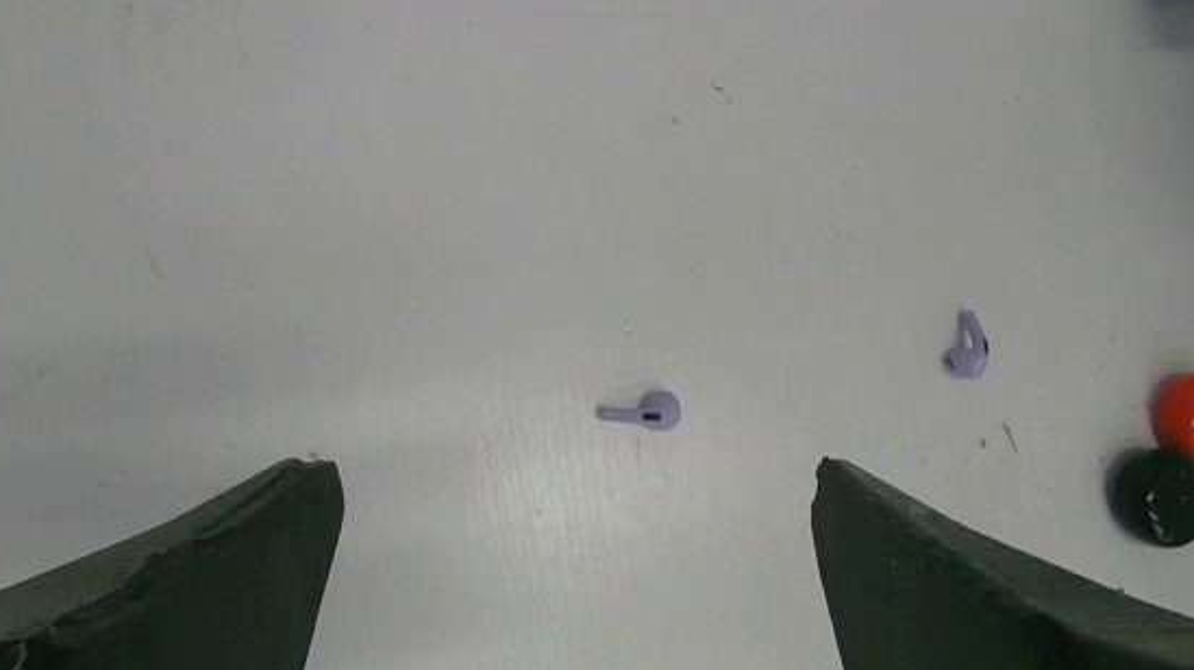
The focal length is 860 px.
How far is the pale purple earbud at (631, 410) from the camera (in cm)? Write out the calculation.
Physical span: about 3.4 cm
Edges: (597, 410), (679, 410)
Span in pixels = 679 - 597 = 82 px
Depth = focal length * physical span / span in pixels = 860 * 3.4 / 82 = 35.7 cm
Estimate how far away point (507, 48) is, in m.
0.356
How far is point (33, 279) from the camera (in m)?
0.296
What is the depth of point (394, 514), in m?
0.323
